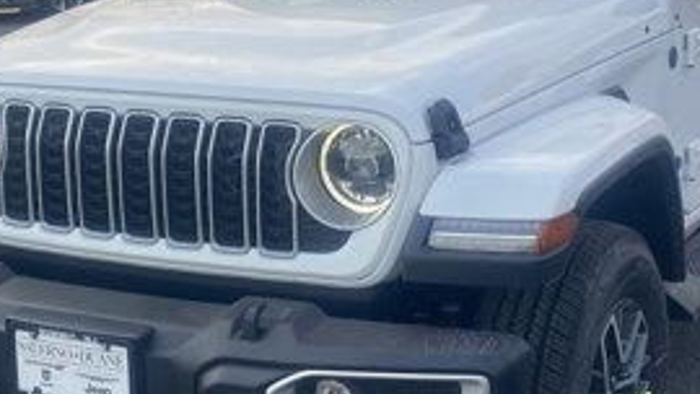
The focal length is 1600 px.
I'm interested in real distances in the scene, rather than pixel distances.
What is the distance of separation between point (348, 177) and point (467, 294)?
39 cm

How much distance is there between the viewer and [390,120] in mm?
3359

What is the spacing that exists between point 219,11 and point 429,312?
115 centimetres

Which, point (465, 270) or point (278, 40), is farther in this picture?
point (278, 40)

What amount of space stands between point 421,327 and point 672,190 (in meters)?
1.02

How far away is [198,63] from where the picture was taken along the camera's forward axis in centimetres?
367

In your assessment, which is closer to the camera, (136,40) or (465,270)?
(465,270)

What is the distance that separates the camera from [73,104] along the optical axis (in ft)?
12.1

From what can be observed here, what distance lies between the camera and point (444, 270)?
10.8 feet

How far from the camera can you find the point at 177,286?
145 inches

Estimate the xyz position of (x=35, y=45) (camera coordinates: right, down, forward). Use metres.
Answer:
(-0.79, -0.38, 4.02)

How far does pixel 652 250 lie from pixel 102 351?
155cm

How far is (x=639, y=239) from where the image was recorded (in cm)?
377

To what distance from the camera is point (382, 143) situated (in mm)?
3418

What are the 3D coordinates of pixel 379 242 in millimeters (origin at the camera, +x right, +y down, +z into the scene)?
(63, 96, 3372)

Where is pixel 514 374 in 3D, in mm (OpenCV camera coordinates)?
(334, 360, 3235)

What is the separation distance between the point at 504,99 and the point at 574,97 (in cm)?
37

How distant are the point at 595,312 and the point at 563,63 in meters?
0.75

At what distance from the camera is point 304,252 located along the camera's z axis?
345 centimetres

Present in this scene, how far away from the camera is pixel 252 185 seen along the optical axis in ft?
11.4
